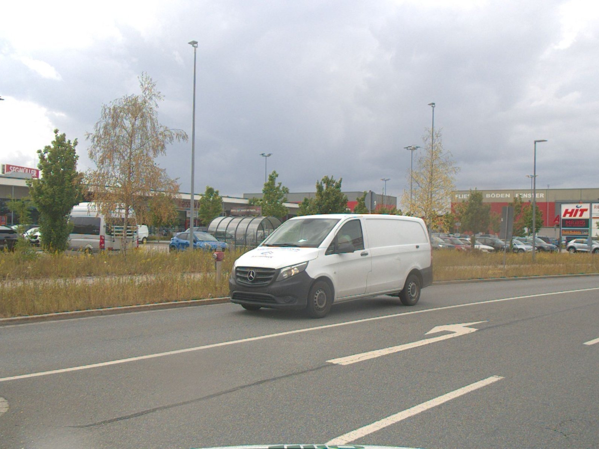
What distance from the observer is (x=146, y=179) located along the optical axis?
19.8 meters

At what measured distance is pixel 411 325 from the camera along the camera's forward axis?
9.97 m

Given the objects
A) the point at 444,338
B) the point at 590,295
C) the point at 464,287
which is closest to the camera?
the point at 444,338

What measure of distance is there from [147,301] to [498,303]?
7.55m

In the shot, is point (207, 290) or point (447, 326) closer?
point (447, 326)

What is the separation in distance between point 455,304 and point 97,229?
18.7 m

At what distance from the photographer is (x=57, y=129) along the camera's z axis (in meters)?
24.5

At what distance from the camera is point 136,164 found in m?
19.5

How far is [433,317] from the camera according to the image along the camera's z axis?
35.4 ft

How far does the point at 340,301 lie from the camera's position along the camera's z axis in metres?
11.3

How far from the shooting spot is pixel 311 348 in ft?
25.3

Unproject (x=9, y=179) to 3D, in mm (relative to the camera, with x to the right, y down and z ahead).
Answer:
(-30855, -4562, 63487)

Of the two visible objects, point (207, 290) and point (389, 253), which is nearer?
point (389, 253)

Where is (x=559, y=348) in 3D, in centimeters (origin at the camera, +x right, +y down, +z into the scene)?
(346, 158, 817)

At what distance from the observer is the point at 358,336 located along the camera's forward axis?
8.66 meters

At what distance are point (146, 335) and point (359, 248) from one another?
15.4ft

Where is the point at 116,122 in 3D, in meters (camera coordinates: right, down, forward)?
(-6.24, -3.32, 20.40)

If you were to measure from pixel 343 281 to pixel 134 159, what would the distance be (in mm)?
10842

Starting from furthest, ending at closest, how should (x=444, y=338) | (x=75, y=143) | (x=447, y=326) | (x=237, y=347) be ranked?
(x=75, y=143), (x=447, y=326), (x=444, y=338), (x=237, y=347)

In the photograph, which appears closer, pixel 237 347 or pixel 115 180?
pixel 237 347

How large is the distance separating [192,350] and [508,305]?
7977 mm

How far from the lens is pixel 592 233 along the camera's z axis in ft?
174

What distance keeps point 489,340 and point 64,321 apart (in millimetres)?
6690
